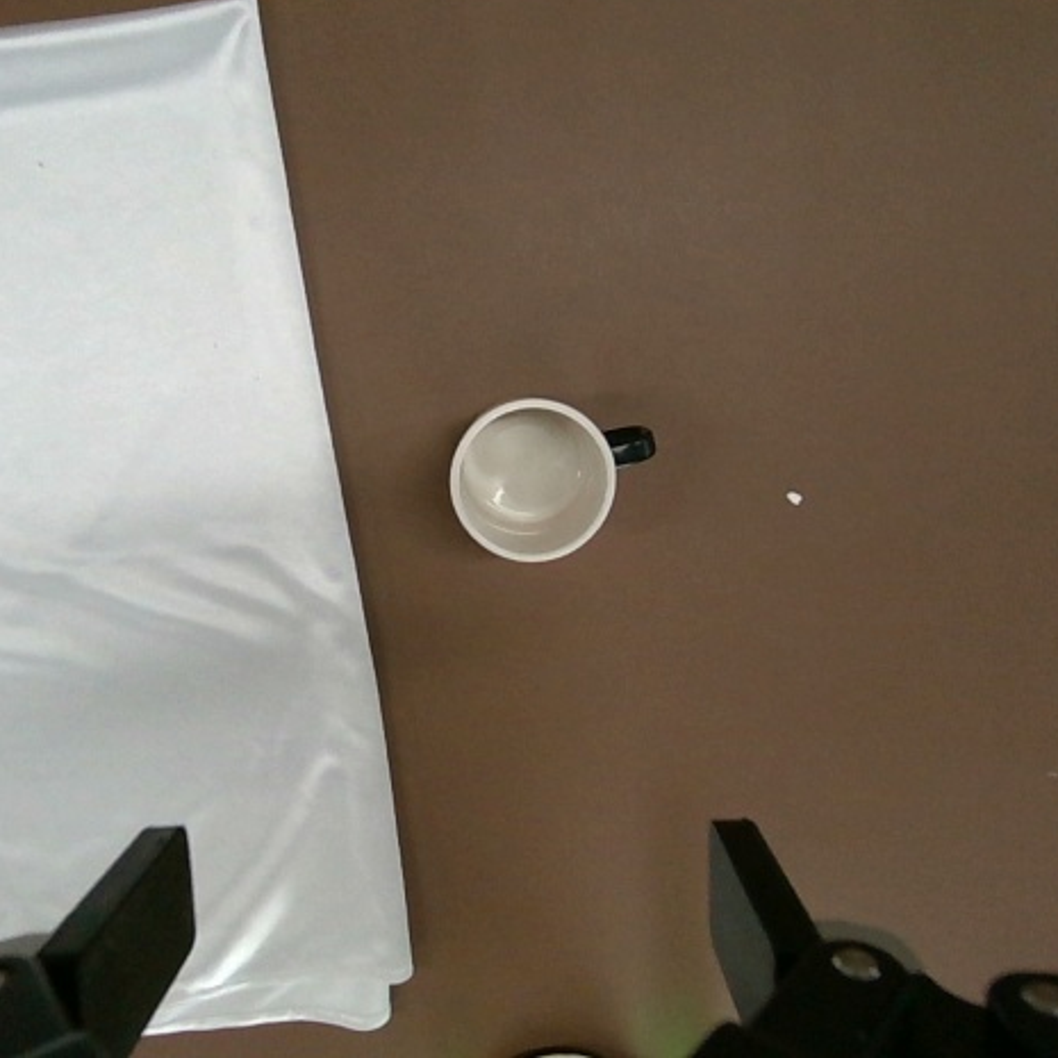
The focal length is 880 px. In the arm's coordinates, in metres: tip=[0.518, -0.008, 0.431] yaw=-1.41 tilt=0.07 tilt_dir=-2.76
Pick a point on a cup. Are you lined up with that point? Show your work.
Cup: at (533, 472)
Where the gripper would land: (477, 487)
Offset right in the image ≈ 0.038 m
Offset up in the image ≈ 0.008 m
Image right, in the arm's axes = (cos(yaw), sin(yaw)) = (cos(-1.41), sin(-1.41)) = (0.160, -0.987)
Image up, in the arm's axes = (-sin(yaw), cos(yaw)) = (0.987, 0.160)
Move = offset right * image right + offset up * image up = 0.038 * (0.160, -0.987) + 0.008 * (0.987, 0.160) = (0.014, -0.036) m
New position = tip + move = (0.518, -0.008) + (0.014, -0.036) = (0.532, -0.044) m
Length of the move = sqrt(0.014^2 + (-0.036)^2) = 0.039 m
Lined up (within 0.02 m)? 0.039 >= 0.02, so no
